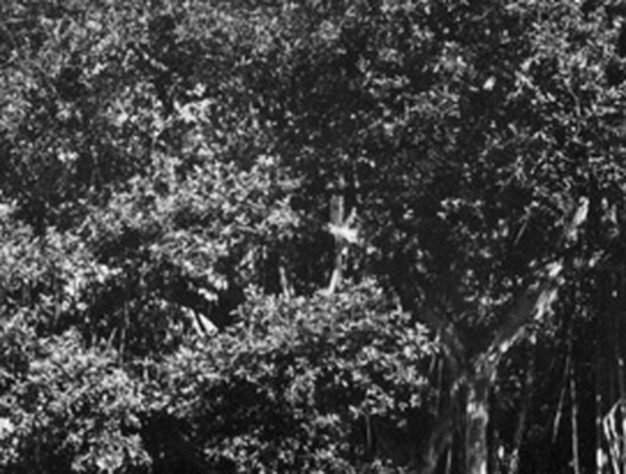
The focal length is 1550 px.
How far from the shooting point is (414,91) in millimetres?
16228

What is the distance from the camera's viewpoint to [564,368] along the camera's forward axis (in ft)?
62.9

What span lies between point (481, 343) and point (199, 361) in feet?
13.7

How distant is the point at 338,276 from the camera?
17640mm

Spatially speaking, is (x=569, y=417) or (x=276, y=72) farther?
(x=569, y=417)

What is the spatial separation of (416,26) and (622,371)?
4.58 m

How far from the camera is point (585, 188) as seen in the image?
52.3ft

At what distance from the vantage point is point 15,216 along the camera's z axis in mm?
18077

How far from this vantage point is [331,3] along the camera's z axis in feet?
54.2

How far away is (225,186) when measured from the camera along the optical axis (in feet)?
55.6

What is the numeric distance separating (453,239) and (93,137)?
4233 millimetres

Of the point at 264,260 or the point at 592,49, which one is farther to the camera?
the point at 264,260

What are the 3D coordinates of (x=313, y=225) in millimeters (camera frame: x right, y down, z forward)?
(2, -132, 17847)

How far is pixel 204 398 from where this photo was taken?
644 inches

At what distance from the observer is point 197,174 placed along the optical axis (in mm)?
16889

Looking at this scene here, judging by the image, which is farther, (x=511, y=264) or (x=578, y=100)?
(x=511, y=264)

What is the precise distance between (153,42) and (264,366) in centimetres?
391

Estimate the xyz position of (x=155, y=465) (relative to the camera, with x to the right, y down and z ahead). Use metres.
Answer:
(-1.89, 2.75, 18.61)

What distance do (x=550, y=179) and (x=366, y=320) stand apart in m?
2.46

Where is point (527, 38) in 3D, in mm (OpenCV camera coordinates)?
(2119, -1958, 15246)

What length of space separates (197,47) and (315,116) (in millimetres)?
1501
